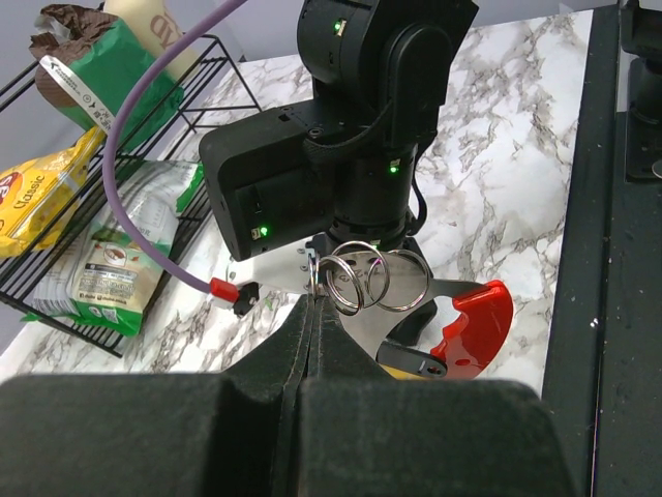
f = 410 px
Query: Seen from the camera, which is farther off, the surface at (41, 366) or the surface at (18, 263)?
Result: the surface at (41, 366)
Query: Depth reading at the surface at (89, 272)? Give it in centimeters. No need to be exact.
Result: about 48cm
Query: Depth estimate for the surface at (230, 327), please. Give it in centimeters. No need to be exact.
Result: about 48cm
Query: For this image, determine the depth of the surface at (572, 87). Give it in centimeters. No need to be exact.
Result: about 51cm
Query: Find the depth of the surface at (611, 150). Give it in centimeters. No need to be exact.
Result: about 43cm
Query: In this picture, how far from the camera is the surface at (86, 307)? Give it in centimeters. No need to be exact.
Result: about 48cm
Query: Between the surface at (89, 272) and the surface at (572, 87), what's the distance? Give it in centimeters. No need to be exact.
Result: about 64cm
